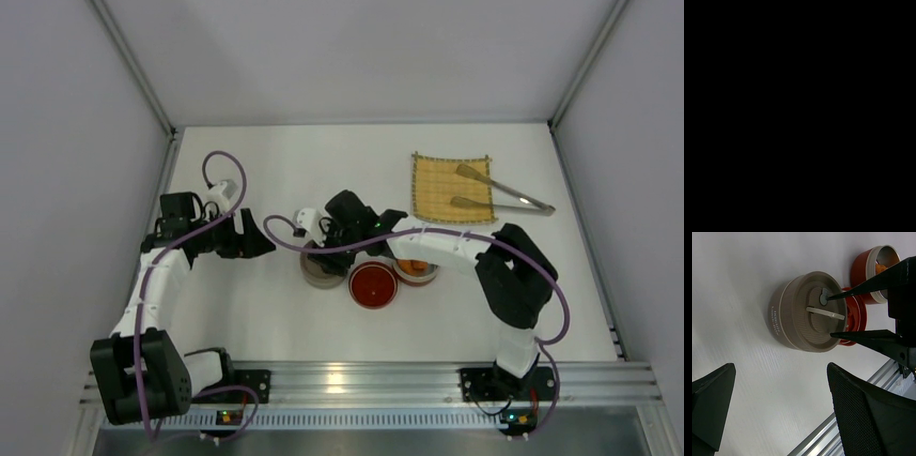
**How far do I need to slide sideways to line up with the beige lid near [808, 313]?
(A) right 1.5 in
(B) left 1.5 in**
A

**If we only count the gripper's forward direction, how far is the beige lid near [808, 313] from the fingertips?
(A) 7.7 in
(B) 4.4 in**
B

